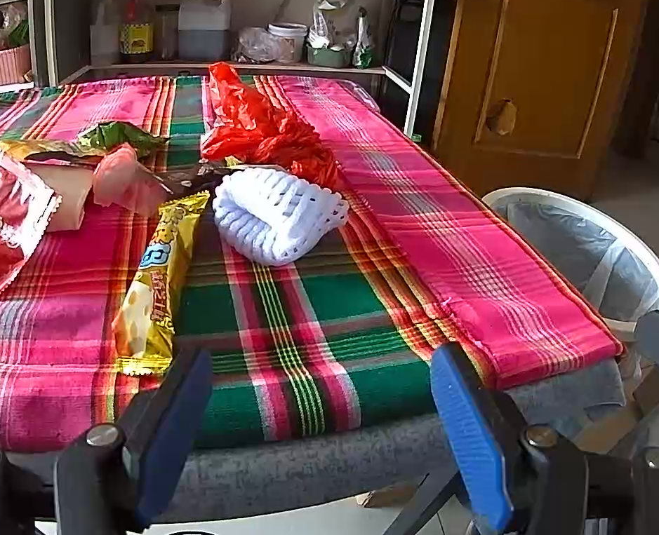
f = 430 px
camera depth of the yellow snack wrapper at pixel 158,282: 0.19 metres
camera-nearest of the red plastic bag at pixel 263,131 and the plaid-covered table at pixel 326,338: The plaid-covered table
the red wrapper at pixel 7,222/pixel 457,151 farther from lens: Pixel 457,151
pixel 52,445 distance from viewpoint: 0.13 metres
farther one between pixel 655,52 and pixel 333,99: Pixel 655,52
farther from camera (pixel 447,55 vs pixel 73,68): Pixel 447,55
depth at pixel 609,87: 1.26 metres
